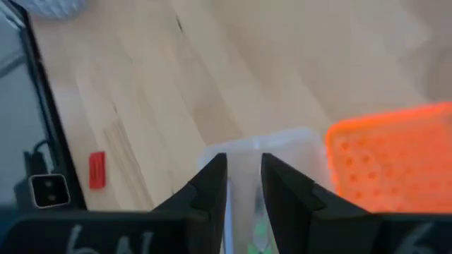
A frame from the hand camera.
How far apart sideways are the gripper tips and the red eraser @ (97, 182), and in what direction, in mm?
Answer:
left by 182 mm
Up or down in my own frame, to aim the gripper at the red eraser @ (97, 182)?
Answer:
down
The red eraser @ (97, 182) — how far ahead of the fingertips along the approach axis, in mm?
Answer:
approximately 170 mm
